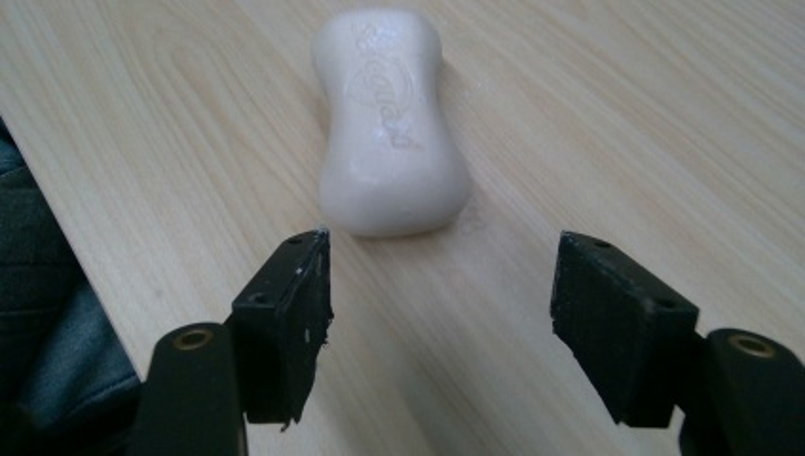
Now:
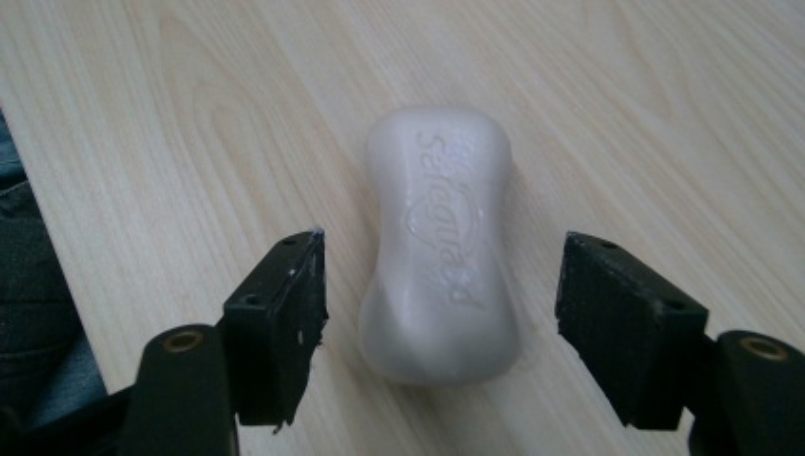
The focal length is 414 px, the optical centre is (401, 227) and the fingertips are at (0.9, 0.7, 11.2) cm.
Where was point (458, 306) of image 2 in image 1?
[400, 149]
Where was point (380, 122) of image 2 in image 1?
[318, 30]
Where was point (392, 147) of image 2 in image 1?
[330, 39]
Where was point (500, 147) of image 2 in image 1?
[426, 30]
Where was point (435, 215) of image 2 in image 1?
[373, 83]
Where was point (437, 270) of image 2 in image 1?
[379, 123]
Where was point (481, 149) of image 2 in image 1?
[408, 29]
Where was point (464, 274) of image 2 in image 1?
[403, 124]
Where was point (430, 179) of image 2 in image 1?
[365, 57]
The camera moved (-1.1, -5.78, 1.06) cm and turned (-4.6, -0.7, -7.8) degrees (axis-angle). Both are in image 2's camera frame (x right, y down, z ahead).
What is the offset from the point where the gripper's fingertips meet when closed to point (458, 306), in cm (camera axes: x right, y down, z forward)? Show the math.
Match in image 1: (400, 149)
Lens distortion: small
Without the rotation = (400, 149) rotated by (4.6, 0.7, 7.8) degrees = (418, 115)
Disparity in y = 115 - 306 = -191 px
Pixels from centre = 115 - 227 = -112 px
Depth = (focal length * move down - pixels from centre * move ahead) / disparity = (414 * (-5.78) - (-112) * 1.06) / (-191) = (-2392.92 - (-118.72)) / (-191) = -2274.2 / (-191) = 11.9 cm
Right of the camera = (x - centre x) * depth / focal length = (458 - 401) * 11.9 / 414 = 1.6 cm
Down from the camera = (y - centre y) * depth / focal length = (306 - 227) * 11.9 / 414 = 2.3 cm
From the fingertips = (right, down, depth) - fingertips = (1.6, 2.3, 11.9) - (0.9, 0.7, 11.2) = (0.7, 1.6, 0.7) cm
Between the fingers? maybe
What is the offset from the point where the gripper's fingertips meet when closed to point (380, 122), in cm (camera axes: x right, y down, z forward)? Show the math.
Match in image 1: (318, 30)
Lens distortion: small
Without the rotation = (318, 30) rotated by (4.6, 0.7, 7.8) degrees = (351, -22)
Disparity in y = -22 - 122 = -144 px
Pixels from centre = -22 - 227 = -249 px
Depth = (focal length * move down - pixels from centre * move ahead) / disparity = (414 * (-5.78) - (-249) * 1.06) / (-144) = (-2392.92 - (-263.94)) / (-144) = -2128.98 / (-144) = 14.8 cm
Right of the camera = (x - centre x) * depth / focal length = (380 - 401) * 14.8 / 414 = -0.8 cm
Down from the camera = (y - centre y) * depth / focal length = (122 - 227) * 14.8 / 414 = -3.8 cm
From the fingertips = (right, down, depth) - fingertips = (-0.8, -3.8, 14.8) - (0.9, 0.7, 11.2) = (-1.7, -4.5, 3.6) cm
Between the fingers? no
